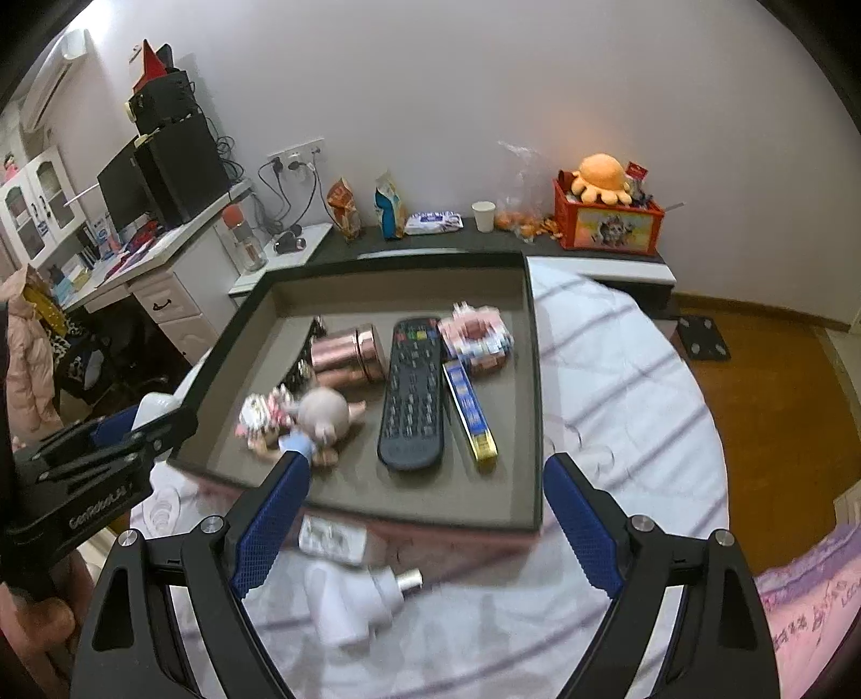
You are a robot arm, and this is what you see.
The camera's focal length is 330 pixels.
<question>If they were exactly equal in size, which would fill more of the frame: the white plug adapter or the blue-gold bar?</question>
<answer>the white plug adapter</answer>
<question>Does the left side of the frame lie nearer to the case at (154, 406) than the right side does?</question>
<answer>yes</answer>
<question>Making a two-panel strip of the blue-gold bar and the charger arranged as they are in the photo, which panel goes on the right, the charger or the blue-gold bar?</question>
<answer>the blue-gold bar</answer>
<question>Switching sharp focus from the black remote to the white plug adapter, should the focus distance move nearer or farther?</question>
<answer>nearer</answer>
